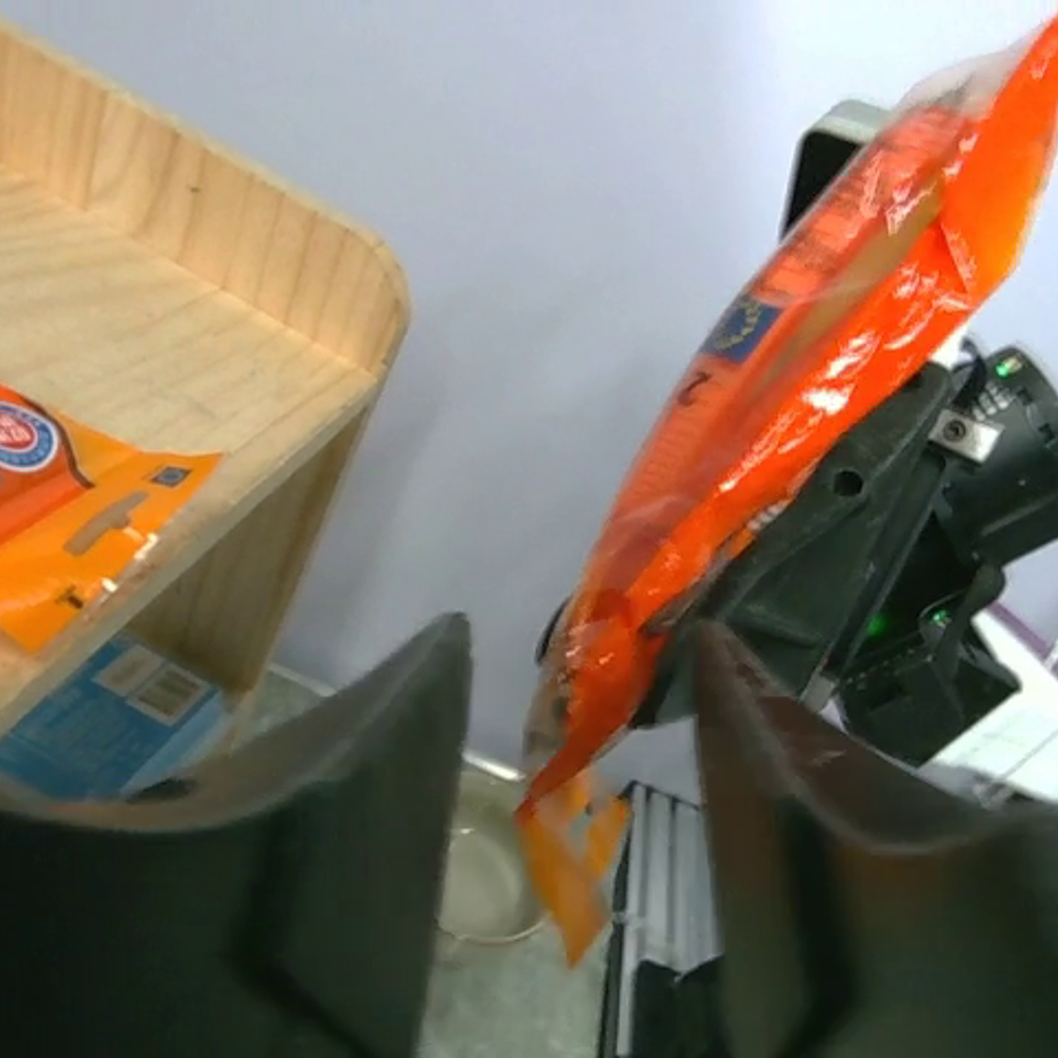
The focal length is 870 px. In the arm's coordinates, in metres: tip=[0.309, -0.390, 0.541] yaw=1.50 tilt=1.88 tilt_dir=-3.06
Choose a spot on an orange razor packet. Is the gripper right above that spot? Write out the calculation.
Orange razor packet: at (38, 508)
Where the gripper would land: (582, 637)
Error right in the picture ≈ -0.117 m
Error up in the picture ≈ 0.061 m
Picture right, in the arm's axes = (cos(yaw), sin(yaw)) = (cos(1.50), sin(1.50)) = (0.071, 0.997)
Picture up, in the arm's axes = (-sin(yaw), cos(yaw)) = (-0.997, 0.071)
Move = error right · picture right + error up · picture up = -0.117 · (0.071, 0.997) + 0.061 · (-0.997, 0.071) = (-0.069, -0.112) m
New position = tip + move = (0.309, -0.390) + (-0.069, -0.112) = (0.240, -0.502) m
Length of the move = √((-0.069)² + (-0.112)²) = 0.132 m
Lined up (within 0.02 m)? 0.132 ≥ 0.02, so no
